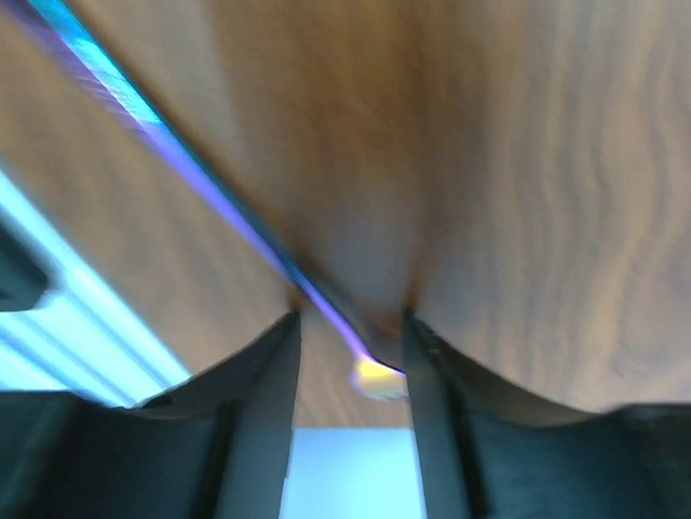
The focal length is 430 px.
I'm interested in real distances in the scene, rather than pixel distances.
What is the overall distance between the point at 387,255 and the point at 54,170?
89 mm

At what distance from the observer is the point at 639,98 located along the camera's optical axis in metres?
0.084

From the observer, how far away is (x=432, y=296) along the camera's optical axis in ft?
0.452

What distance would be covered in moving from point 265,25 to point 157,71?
0.025m

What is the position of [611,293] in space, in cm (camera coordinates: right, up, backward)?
(8.1, -0.9, -13.2)

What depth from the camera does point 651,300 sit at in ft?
0.437

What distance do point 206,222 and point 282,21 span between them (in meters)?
0.059

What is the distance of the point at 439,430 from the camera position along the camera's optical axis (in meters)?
0.077

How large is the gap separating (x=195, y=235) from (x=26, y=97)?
48 mm

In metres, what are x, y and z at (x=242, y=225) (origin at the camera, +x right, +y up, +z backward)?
(-0.031, 0.011, -0.117)

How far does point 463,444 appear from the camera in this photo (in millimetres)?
60

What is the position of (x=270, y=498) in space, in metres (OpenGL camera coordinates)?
(-0.018, -0.050, -0.090)

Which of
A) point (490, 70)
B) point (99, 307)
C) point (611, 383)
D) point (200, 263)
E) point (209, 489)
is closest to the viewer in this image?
point (209, 489)

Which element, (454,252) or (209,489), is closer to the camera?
(209,489)

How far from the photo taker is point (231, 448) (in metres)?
0.061

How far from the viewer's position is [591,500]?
0.035 m

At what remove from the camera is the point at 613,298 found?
0.134m

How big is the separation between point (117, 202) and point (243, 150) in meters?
0.042

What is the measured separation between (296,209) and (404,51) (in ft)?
0.157

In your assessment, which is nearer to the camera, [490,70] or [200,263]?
[490,70]

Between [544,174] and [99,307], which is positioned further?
[99,307]

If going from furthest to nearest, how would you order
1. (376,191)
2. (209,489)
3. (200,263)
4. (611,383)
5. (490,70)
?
(611,383)
(200,263)
(376,191)
(490,70)
(209,489)

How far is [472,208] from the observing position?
4.26 inches
